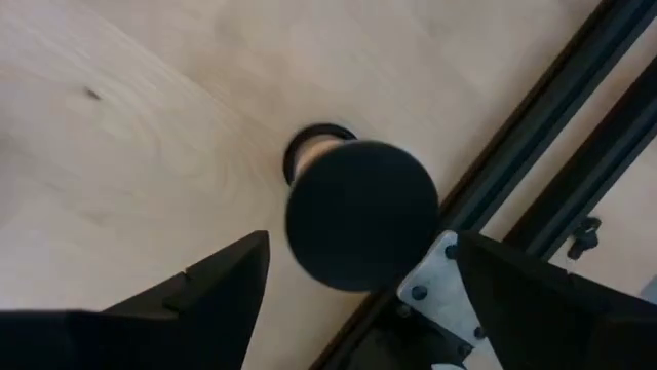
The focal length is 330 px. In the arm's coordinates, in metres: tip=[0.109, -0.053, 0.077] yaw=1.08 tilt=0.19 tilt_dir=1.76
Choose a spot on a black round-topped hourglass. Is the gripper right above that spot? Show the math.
Black round-topped hourglass: at (361, 215)
Where the gripper would land: (361, 244)
Offset right in the image ~ -0.003 m
Offset up in the image ~ 0.013 m
Image right, in the arm's axes = (cos(yaw), sin(yaw)) = (cos(1.08), sin(1.08)) = (0.471, 0.882)
Image up, in the arm's axes = (-sin(yaw), cos(yaw)) = (-0.882, 0.471)
Move = offset right * image right + offset up * image up = -0.003 * (0.471, 0.882) + 0.013 * (-0.882, 0.471) = (-0.013, 0.003) m
New position = tip + move = (0.109, -0.053) + (-0.013, 0.003) = (0.096, -0.050) m
Length of the move = sqrt((-0.013)**2 + 0.003**2) = 0.013 m
Lined up (within 0.02 m)? 0.013 < 0.02, so yes
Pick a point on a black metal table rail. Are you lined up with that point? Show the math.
Black metal table rail: at (534, 135)
Where the gripper would land: (361, 244)
Offset right in the image ~ 0.116 m
Offset up in the image ~ 0.028 m
Image right, in the arm's axes = (cos(yaw), sin(yaw)) = (cos(1.08), sin(1.08)) = (0.471, 0.882)
Image up, in the arm's axes = (-sin(yaw), cos(yaw)) = (-0.882, 0.471)
Move = offset right * image right + offset up * image up = 0.116 * (0.471, 0.882) + 0.028 * (-0.882, 0.471) = (0.030, 0.116) m
New position = tip + move = (0.109, -0.053) + (0.030, 0.116) = (0.139, 0.063) m
Length of the move = sqrt(0.030**2 + 0.116**2) = 0.120 m
Lined up (within 0.02 m)? 0.120 >= 0.02, so no
